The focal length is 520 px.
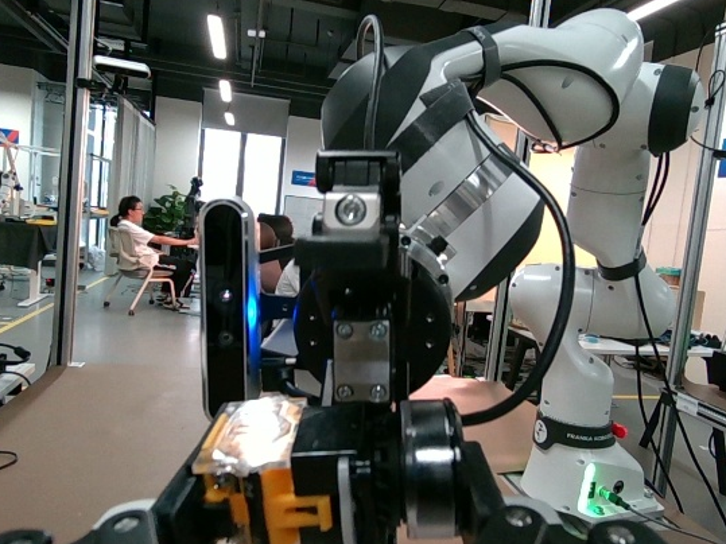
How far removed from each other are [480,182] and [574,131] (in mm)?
227

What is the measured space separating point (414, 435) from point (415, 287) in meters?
0.11

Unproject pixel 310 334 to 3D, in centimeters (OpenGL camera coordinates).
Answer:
(-2.2, -2.6, -22.3)

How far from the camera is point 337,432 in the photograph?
134 mm

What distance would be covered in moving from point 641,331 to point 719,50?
1329mm

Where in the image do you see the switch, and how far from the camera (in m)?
(268, 476), 0.124 m

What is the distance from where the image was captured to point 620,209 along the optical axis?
68.7cm

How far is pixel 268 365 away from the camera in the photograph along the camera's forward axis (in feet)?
0.87

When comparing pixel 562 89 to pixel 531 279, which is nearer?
pixel 562 89

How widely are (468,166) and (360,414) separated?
0.756 ft

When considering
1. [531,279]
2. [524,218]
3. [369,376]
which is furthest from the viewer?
[531,279]

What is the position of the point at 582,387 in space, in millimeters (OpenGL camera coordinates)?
(350, -183, -823)

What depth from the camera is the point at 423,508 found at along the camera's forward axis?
126 millimetres

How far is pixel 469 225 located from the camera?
0.34m

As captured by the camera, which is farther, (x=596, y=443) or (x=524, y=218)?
(x=596, y=443)

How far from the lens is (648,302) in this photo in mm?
747

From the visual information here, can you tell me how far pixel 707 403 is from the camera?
1604 mm

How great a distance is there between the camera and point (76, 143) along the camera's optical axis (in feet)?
3.98
